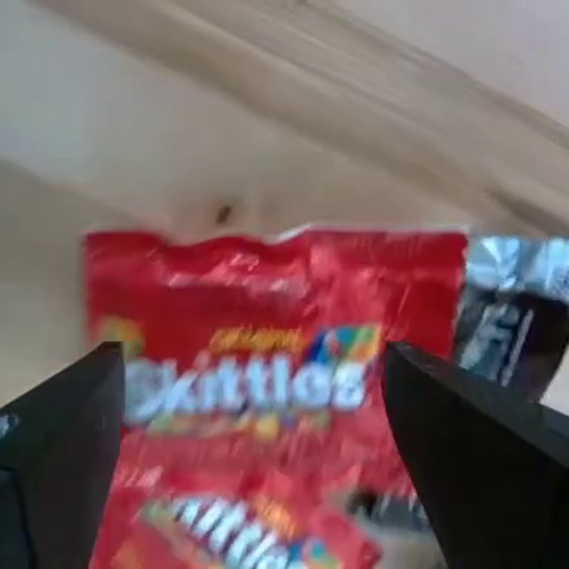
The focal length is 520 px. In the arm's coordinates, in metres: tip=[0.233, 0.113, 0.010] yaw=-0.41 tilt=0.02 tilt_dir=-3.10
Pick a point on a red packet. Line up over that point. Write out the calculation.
Red packet: at (277, 380)
Spot straight below the gripper: (264, 341)
Offset right in the image ≈ 0.003 m
Offset up in the image ≈ -0.010 m
Image right, in the arm's axes = (cos(yaw), sin(yaw)) = (cos(-0.41), sin(-0.41)) = (0.917, -0.399)
Image up, in the arm's axes = (-sin(yaw), cos(yaw)) = (0.399, 0.917)
Move = offset right * image right + offset up * image up = 0.003 * (0.917, -0.399) + (-0.010) * (0.399, 0.917) = (-0.001, -0.010) m
New position = tip + move = (0.233, 0.113) + (-0.001, -0.010) = (0.232, 0.103) m
Length of the move = sqrt((-0.001)^2 + (-0.010)^2) = 0.010 m
Already lined up (within 0.02 m)? 0.010 < 0.02, so yes
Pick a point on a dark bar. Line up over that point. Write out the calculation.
Dark bar: at (522, 308)
Spot straight below the gripper: (264, 341)
Offset right in the image ≈ 0.060 m
Offset up in the image ≈ 0.008 m
Image right, in the arm's axes = (cos(yaw), sin(yaw)) = (cos(-0.41), sin(-0.41)) = (0.917, -0.399)
Image up, in the arm's axes = (-sin(yaw), cos(yaw)) = (0.399, 0.917)
Move = offset right * image right + offset up * image up = 0.060 * (0.917, -0.399) + 0.008 * (0.399, 0.917) = (0.058, -0.017) m
New position = tip + move = (0.233, 0.113) + (0.058, -0.017) = (0.291, 0.096) m
Length of the move = sqrt(0.058^2 + (-0.017)^2) = 0.060 m
Already lined up (within 0.02 m)? 0.060 >= 0.02, so no
